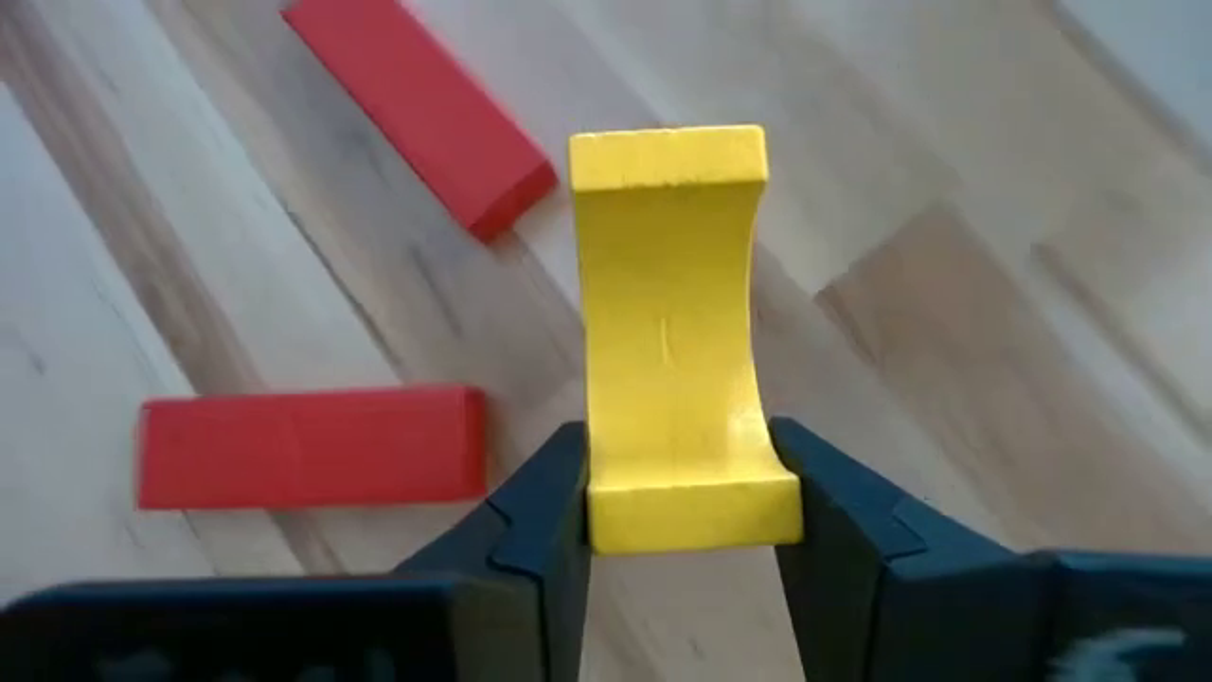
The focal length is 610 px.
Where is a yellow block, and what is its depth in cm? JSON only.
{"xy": [692, 485], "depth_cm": 8.1}
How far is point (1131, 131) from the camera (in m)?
0.14
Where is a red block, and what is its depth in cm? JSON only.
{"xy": [360, 448], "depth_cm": 13.3}
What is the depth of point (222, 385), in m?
0.15
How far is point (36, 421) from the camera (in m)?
0.15
